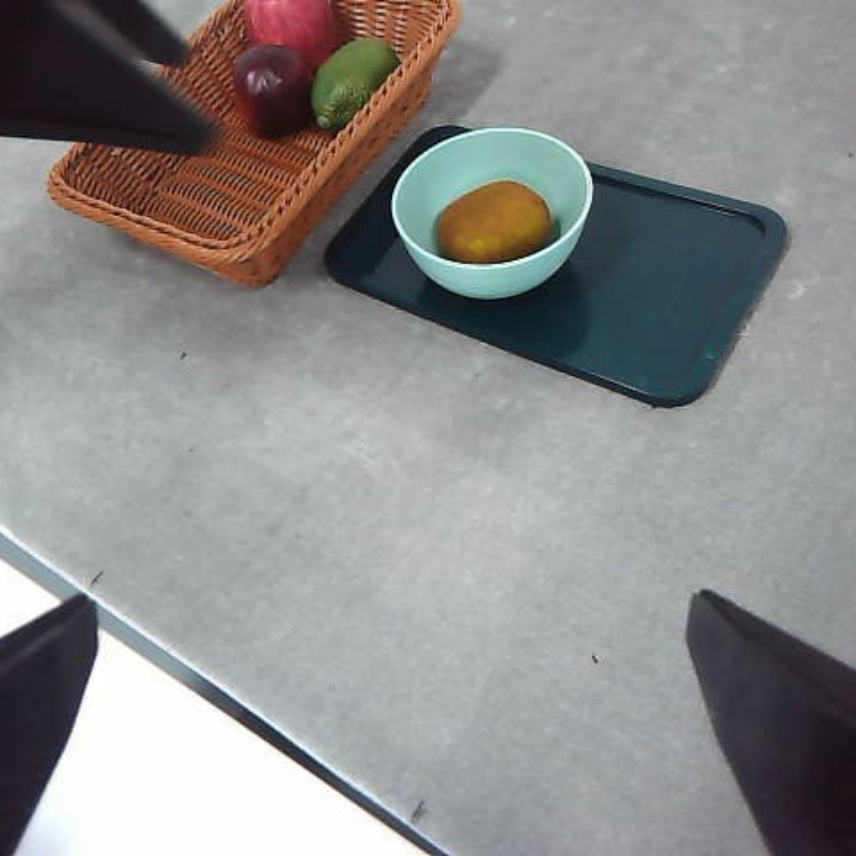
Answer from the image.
The golden fruit is located 40 centimeters from the end effector's fingertips.
The side of the gripper that the dark tray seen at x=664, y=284 is on is the right.
The dark tray lies ahead of the gripper tips, along the gripper axis, by 39 centimeters.
